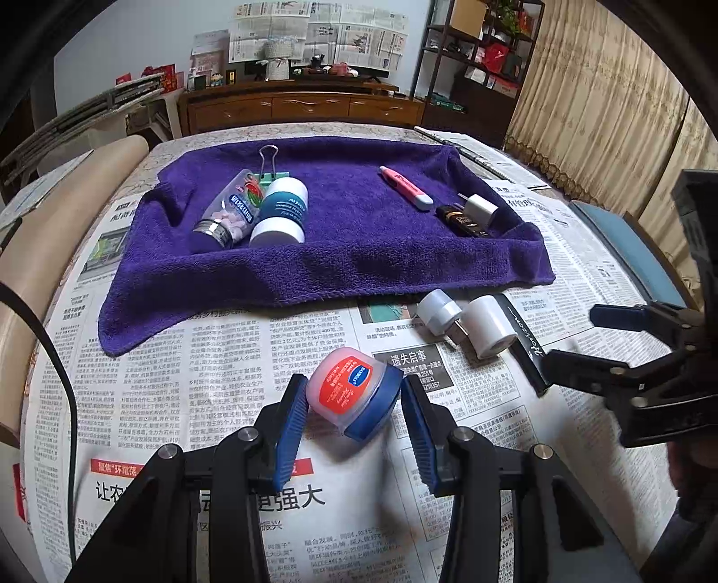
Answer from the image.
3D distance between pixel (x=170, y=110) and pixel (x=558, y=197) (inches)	82
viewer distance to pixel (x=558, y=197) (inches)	17
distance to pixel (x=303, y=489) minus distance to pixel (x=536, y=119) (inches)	-61
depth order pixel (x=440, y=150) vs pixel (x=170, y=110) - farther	pixel (x=170, y=110)
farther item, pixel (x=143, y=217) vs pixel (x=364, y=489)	pixel (x=143, y=217)
